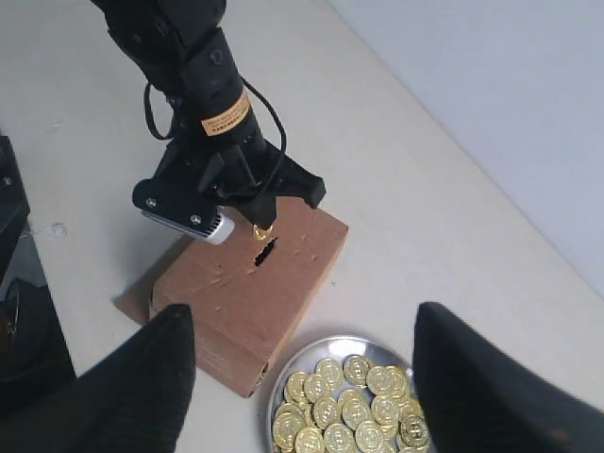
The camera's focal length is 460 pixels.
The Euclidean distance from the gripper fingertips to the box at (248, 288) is 364 mm.
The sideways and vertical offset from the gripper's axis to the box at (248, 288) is 49 mm left and 172 mm down.
